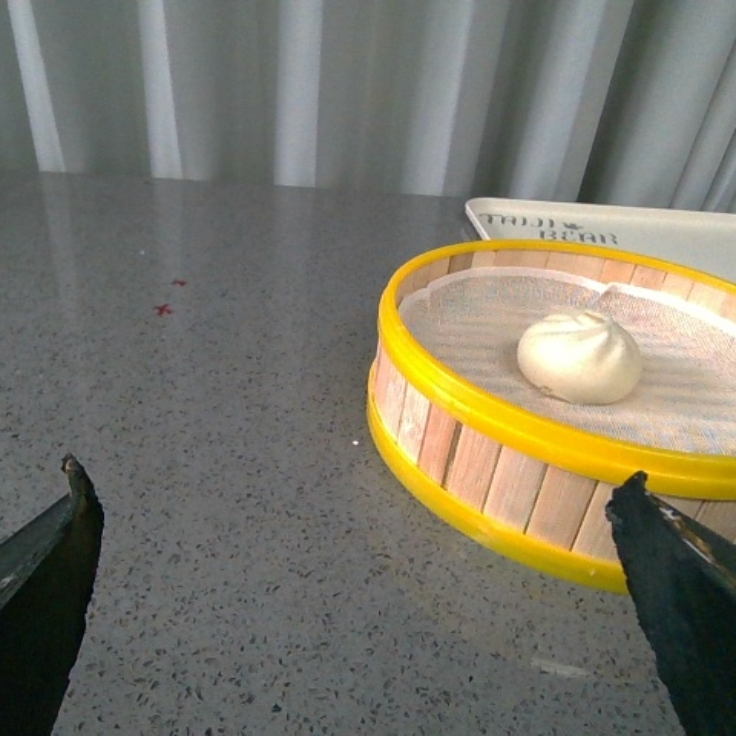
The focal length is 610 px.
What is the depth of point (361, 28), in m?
0.635
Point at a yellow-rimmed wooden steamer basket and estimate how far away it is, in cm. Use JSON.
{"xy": [517, 479], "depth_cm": 23.2}
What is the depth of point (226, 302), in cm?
44.1
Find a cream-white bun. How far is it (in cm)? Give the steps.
Pixel: (578, 356)
Endpoints: (579, 312), (579, 404)
Apparent span = 404 - 312 = 92 px
Real span ≈ 4.6 cm
Depth = focal length × real span / apparent span = 610 × 4.6 / 92 = 30.5 cm
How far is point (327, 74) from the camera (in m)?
0.649
